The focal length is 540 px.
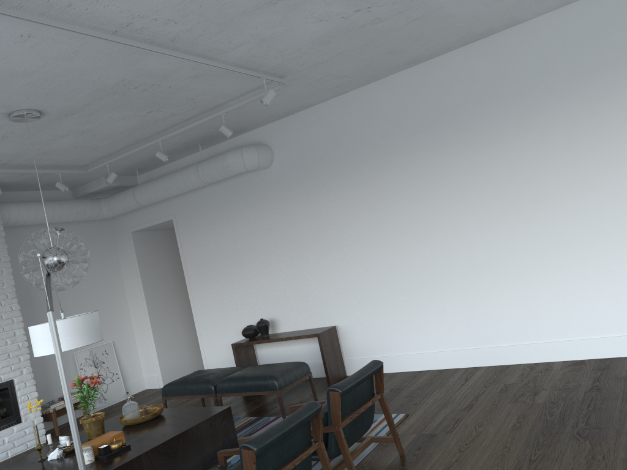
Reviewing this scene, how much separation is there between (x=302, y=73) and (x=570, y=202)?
2.79 m

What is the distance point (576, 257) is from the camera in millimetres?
5066

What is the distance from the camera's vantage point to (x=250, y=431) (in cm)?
512

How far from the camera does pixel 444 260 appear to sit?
5.75 meters

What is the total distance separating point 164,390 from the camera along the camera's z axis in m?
6.05

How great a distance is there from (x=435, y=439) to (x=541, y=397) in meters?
1.03

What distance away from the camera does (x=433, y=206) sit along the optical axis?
5755mm

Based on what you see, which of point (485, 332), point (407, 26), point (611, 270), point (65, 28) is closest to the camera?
point (65, 28)

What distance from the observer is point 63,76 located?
13.3ft

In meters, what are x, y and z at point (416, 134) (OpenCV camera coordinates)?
(1.10, -1.07, 5.78)

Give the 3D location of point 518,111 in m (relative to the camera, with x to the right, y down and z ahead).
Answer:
(1.97, -1.19, 5.22)

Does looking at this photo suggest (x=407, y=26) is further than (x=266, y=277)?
No

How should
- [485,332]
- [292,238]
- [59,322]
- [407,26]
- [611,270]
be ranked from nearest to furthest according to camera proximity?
[59,322] < [407,26] < [611,270] < [485,332] < [292,238]

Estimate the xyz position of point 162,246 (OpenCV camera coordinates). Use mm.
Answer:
(-2458, 184, 8843)

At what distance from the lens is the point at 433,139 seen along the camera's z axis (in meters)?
5.69

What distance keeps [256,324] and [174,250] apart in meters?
2.85

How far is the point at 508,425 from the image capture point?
3.96m

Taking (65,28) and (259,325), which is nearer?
(65,28)

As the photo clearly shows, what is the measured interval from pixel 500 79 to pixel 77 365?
6.54 meters

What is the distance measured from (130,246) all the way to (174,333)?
1549 millimetres

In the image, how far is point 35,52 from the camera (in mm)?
3599

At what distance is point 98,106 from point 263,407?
350 centimetres
